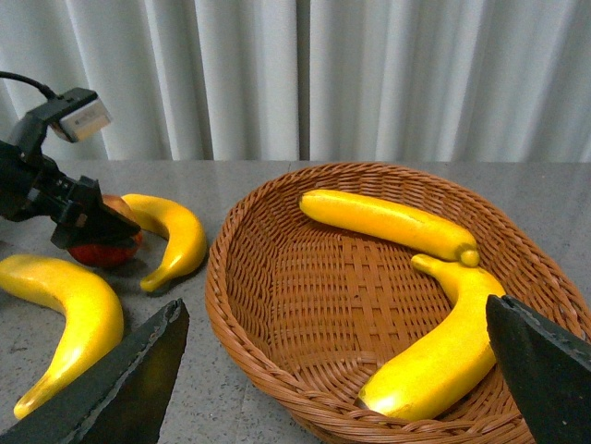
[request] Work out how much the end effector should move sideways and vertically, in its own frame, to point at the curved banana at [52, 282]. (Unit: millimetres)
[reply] 214 mm to the left, then 125 mm down
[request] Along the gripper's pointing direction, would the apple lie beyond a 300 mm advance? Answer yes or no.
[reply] No
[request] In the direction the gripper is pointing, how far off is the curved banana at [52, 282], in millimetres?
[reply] 166 mm
